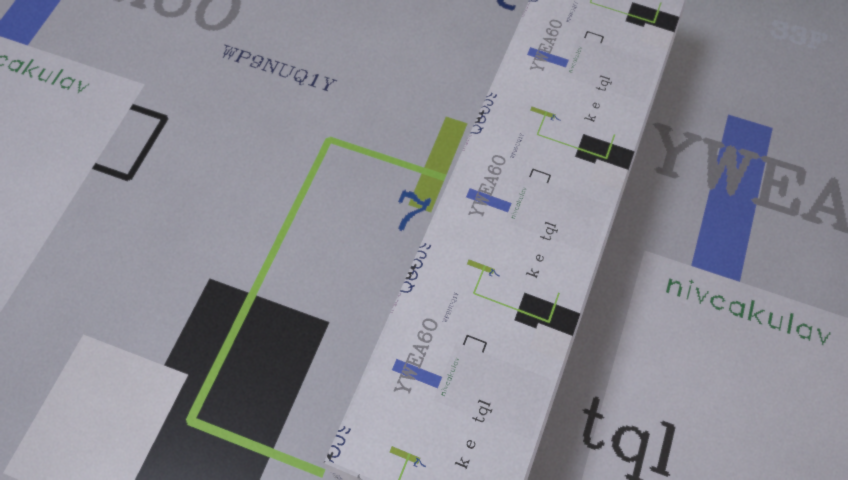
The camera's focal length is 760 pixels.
> What's the camera's distance to the point at (426, 289)? Roughly is fine.
The range from the camera to the point at (426, 289) is 0.19 meters.
> Which is farther away in this picture, the point at (515, 6) or the point at (584, 470)?
From the camera's viewpoint, the farther of the point at (515, 6) and the point at (584, 470) is the point at (515, 6).
> Which one is deeper in the image, the point at (444, 90) or the point at (566, 77)?
Comparing the point at (566, 77) with the point at (444, 90), the object at greater depth is the point at (444, 90).
> Let me know the depth of the point at (557, 259). Roughly is fine.
The camera sees the point at (557, 259) at a depth of 0.20 meters.
> Range to the point at (762, 432)? Roughly is fine.
The z-distance from the camera to the point at (762, 432) is 0.22 meters.
> Roughly how far is the point at (762, 432) from the point at (515, 6) in the actual scene? Roughly is fine.
The straight-line distance between the point at (762, 432) and the point at (515, 6) is 0.17 meters.
